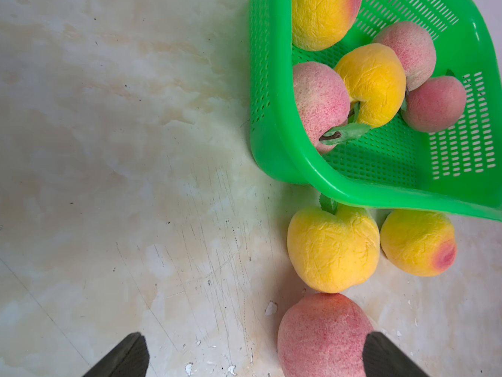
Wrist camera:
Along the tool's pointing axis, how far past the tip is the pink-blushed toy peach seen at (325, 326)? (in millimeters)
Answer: approximately 62 millimeters
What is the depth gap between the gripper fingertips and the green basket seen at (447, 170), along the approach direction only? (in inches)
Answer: approximately 11.2 inches
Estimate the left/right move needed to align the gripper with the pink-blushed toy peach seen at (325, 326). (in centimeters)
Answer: right: 5.3 centimeters
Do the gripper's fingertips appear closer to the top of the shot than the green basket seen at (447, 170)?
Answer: no
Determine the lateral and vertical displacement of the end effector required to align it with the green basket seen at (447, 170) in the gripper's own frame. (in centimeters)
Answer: right: 28.4 centimeters, down: 3.2 centimeters
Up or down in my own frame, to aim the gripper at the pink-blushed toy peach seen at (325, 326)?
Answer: down
